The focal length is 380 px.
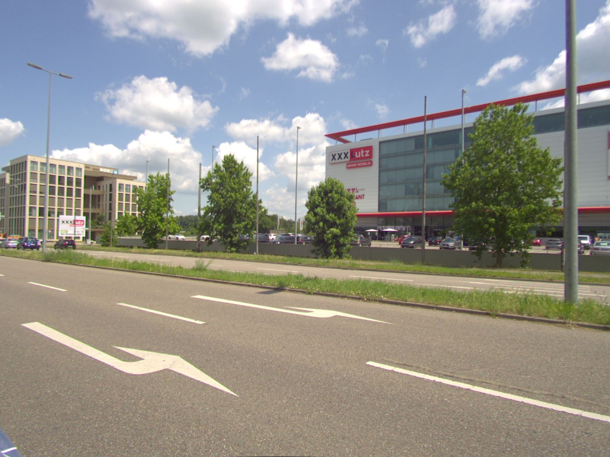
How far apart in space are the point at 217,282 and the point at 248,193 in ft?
96.9

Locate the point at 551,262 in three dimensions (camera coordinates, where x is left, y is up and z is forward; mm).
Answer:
(-17136, -2353, 27847)

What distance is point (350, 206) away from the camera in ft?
106

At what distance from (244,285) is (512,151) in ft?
66.3

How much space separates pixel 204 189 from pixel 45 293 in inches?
1269

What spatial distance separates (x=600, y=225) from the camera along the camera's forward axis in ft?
225

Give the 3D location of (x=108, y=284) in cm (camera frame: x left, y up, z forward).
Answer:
(593, -164, 1111)

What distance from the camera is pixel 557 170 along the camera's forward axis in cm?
2261

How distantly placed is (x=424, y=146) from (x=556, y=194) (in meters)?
8.29

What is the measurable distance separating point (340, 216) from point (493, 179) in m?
11.9

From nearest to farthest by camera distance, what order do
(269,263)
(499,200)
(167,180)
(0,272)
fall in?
(0,272), (499,200), (269,263), (167,180)

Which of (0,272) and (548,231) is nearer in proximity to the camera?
(0,272)

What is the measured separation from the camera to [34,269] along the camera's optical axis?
16336mm

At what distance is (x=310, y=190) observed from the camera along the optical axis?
1280 inches

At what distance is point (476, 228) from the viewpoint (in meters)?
24.3

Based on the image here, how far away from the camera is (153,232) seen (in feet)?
166

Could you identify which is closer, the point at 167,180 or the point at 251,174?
the point at 251,174

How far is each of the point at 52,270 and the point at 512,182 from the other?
2471 centimetres

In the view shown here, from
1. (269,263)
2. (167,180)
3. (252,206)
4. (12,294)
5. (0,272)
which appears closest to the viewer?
(12,294)

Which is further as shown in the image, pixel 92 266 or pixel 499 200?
pixel 499 200

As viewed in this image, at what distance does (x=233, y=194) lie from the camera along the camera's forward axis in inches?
1511

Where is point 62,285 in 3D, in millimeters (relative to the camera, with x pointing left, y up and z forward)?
(7327, -1666, 11015)

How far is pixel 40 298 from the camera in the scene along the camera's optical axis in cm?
884
